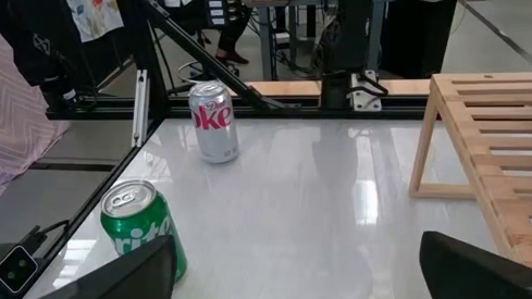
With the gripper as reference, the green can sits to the left.
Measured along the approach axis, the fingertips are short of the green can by two hundred nine millimetres.
